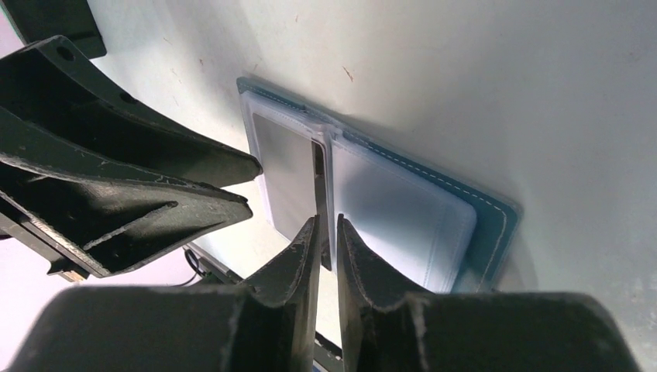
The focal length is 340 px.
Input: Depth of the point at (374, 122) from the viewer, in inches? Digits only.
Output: 5.1
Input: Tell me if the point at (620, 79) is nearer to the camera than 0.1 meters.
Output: Yes
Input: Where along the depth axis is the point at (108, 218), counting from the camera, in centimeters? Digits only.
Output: 16.5
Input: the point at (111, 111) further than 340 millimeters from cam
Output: No
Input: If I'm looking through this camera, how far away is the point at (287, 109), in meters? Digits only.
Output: 0.163
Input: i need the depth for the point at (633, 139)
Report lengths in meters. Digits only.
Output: 0.072
